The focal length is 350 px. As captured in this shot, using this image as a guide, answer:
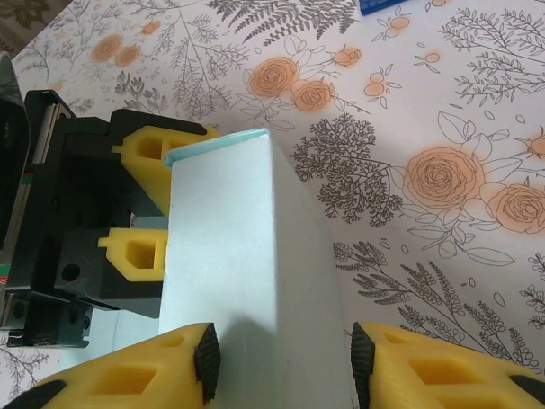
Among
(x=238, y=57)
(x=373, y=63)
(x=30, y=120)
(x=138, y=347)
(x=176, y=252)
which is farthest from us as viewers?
(x=238, y=57)

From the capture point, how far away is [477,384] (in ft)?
0.20

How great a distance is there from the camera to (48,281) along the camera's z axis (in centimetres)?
12.2

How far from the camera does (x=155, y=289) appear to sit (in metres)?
0.12

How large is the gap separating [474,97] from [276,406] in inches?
8.05

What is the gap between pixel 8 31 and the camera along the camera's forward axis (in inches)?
19.00

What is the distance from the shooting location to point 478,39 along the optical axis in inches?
8.68

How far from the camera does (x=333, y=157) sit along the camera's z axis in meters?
0.22

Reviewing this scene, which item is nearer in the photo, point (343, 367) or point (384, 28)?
point (343, 367)

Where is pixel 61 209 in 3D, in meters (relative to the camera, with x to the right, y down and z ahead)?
(-0.079, 0.002, 0.132)

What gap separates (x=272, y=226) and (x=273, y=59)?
21.3cm

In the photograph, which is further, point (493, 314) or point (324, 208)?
point (324, 208)

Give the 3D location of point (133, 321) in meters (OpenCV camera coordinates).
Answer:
(-0.087, 0.074, 0.222)

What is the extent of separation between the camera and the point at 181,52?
1.066ft

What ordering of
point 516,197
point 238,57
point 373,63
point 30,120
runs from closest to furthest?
point 30,120, point 516,197, point 373,63, point 238,57

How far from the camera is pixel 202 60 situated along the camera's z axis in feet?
1.01

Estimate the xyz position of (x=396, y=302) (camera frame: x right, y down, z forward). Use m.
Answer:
(0.062, 0.049, 0.174)

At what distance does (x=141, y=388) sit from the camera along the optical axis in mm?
72

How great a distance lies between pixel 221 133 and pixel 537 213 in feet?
0.66

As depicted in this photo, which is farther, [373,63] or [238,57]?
[238,57]

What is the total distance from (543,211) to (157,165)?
0.18m

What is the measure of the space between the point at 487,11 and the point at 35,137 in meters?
0.27

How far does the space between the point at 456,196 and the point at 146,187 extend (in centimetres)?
15.7
